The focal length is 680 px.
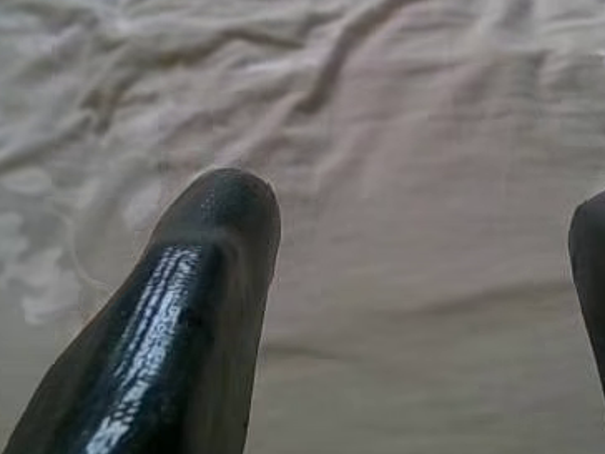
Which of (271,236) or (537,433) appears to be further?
(537,433)

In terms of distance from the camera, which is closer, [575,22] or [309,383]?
[309,383]

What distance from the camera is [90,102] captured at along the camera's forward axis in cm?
38.7

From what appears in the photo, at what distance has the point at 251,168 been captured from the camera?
35.6 centimetres

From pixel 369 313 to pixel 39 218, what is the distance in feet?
0.56

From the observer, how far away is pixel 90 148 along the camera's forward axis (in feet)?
1.21

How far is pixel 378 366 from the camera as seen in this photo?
11.61 inches

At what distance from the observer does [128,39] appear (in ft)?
1.36

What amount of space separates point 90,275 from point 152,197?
0.162 ft

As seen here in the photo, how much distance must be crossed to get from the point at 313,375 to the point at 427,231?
91 mm

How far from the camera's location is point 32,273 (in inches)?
12.96

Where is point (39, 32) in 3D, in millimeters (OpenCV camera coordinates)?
(-161, -120, 419)

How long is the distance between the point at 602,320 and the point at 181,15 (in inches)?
15.07

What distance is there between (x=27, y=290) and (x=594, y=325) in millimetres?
285

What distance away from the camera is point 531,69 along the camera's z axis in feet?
1.26

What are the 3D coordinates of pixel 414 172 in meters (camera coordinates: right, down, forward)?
(0.059, -0.029, 0.350)

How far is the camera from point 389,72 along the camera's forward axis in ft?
1.28

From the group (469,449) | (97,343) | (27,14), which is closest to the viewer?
(97,343)

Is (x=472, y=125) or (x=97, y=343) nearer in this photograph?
(x=97, y=343)

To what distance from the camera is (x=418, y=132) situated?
1.197 ft

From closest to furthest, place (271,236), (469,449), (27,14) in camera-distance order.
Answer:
(271,236) → (469,449) → (27,14)

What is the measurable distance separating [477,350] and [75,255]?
194mm

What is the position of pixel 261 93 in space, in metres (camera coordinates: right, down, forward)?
(-0.024, -0.077, 0.385)
